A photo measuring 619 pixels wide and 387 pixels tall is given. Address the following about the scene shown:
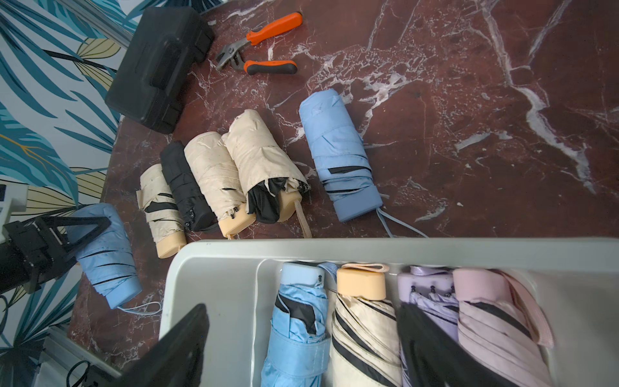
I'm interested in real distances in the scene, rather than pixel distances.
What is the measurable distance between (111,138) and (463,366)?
847mm

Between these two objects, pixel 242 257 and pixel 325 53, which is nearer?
pixel 242 257

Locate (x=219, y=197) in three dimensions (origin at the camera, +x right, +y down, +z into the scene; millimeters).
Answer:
(-124, 9, 320)

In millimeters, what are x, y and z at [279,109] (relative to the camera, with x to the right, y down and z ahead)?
(-41, -126, 360)

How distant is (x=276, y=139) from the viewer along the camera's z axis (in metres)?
0.349

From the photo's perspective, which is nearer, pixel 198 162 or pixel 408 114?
pixel 408 114

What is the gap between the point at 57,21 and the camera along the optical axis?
526 mm

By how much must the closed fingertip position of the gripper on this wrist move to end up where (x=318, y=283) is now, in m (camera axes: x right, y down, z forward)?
(0.014, 0.043, 0.139)

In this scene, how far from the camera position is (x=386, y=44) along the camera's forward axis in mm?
303

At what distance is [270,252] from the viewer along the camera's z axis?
147 millimetres

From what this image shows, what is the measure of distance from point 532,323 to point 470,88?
0.220m

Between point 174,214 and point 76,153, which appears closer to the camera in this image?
point 174,214

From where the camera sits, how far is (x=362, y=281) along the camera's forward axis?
0.714 ft

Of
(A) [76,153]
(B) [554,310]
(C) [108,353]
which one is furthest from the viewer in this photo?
(A) [76,153]

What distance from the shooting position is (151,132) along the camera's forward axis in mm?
502

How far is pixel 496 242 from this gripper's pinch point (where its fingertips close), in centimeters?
9.4

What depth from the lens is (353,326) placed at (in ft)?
0.694

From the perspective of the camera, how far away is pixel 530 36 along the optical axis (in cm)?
23.4

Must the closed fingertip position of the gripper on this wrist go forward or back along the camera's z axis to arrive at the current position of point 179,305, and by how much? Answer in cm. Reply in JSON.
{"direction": "forward", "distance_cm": 8.5}

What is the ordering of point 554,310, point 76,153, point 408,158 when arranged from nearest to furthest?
point 554,310 < point 408,158 < point 76,153

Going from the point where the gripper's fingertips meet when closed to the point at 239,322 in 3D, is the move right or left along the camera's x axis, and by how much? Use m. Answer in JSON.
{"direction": "left", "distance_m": 0.071}

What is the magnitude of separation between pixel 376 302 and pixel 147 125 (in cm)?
48.6

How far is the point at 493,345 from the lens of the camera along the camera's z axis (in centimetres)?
15.2

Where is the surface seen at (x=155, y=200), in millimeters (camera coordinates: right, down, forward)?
(-264, 15, 386)

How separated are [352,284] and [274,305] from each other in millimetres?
94

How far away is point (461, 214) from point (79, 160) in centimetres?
82.8

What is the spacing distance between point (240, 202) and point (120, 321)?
1.161ft
